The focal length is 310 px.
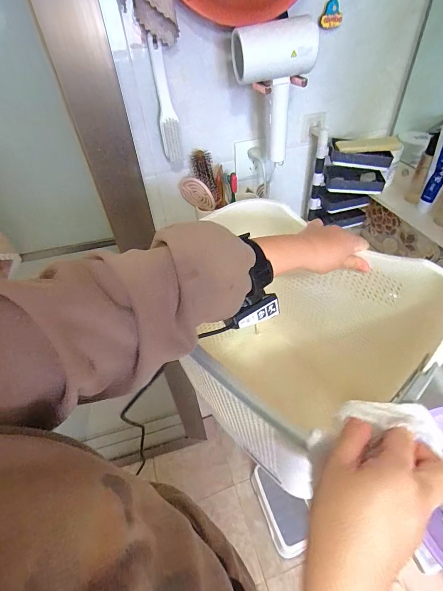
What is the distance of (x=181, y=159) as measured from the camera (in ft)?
1.889

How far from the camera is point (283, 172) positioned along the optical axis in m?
0.712

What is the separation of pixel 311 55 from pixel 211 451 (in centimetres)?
135.0

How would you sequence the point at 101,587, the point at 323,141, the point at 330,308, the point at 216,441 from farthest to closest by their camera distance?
the point at 216,441, the point at 323,141, the point at 330,308, the point at 101,587

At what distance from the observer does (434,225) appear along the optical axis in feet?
1.943

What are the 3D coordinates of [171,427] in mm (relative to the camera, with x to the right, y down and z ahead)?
(-190, 499, 1206)

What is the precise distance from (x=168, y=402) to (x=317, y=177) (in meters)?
0.853

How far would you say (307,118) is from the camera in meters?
0.590

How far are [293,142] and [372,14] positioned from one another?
0.747ft

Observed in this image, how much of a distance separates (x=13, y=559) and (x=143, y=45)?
56.6 centimetres

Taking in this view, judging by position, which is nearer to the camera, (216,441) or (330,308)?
(330,308)

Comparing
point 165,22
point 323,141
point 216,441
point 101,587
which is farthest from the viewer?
point 216,441

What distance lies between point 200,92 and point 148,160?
0.151m

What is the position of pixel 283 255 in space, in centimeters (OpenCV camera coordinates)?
(7.7, -5.0, 38.0)

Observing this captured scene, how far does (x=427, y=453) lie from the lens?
240mm

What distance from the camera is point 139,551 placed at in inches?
8.80

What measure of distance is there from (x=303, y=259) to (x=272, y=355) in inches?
15.25

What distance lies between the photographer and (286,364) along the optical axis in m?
0.714

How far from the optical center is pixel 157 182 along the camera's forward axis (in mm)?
613

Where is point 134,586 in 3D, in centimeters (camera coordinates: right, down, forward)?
(-5.3, 17.8, 20.1)

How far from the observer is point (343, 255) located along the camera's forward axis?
401 millimetres

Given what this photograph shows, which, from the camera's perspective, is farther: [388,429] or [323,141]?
[323,141]

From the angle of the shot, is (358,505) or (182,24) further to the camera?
(182,24)
